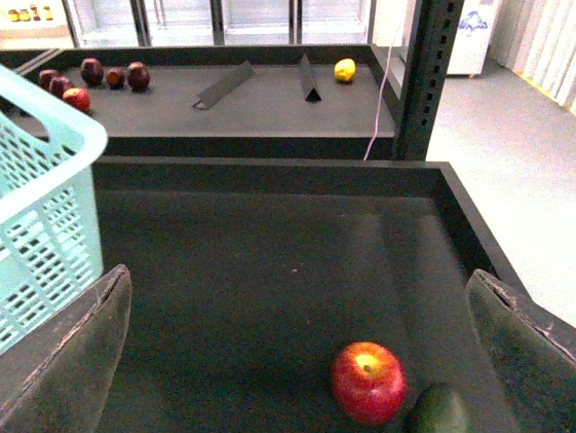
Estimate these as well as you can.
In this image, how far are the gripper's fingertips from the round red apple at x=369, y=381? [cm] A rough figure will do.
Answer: About 39 cm.
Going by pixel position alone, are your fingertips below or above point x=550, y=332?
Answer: Above.
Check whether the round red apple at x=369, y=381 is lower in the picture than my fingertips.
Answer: Yes.
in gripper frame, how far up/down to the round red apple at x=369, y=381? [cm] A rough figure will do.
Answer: Down by 32 cm.
